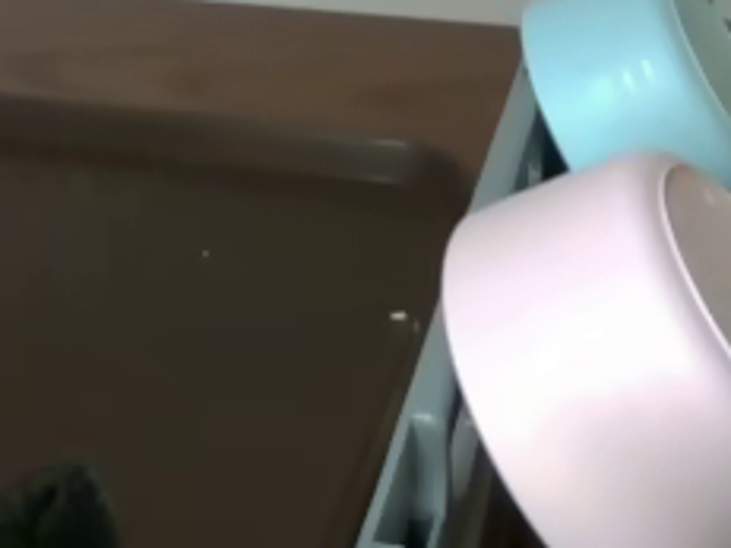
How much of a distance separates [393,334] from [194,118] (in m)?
0.18

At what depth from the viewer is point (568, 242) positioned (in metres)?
0.22

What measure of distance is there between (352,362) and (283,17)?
1.053 feet

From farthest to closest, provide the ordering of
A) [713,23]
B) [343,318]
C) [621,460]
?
[343,318]
[713,23]
[621,460]

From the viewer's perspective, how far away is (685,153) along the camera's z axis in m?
0.30

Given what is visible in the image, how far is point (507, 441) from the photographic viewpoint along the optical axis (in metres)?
0.20

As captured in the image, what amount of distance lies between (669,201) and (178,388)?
20.1cm

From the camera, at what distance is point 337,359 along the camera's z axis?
1.221 ft

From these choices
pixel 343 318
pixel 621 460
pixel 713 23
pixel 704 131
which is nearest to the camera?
pixel 621 460

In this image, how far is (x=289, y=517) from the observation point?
31.7cm

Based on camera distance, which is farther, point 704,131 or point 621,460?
point 704,131

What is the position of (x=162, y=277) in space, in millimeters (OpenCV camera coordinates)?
(-74, 0, 419)

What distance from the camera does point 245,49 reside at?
592 millimetres

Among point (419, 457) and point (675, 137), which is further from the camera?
point (675, 137)

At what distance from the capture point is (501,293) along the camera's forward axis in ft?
0.71

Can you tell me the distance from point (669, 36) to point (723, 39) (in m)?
0.05

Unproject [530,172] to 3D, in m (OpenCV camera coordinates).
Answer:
(0.048, -0.029, 0.296)

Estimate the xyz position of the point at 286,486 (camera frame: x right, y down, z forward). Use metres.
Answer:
(-0.021, 0.062, 0.327)

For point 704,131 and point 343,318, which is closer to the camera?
point 704,131

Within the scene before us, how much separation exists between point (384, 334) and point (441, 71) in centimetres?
22.6

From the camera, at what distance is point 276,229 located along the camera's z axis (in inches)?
17.32

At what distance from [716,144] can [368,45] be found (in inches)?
12.64

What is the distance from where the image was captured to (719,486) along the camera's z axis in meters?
0.19
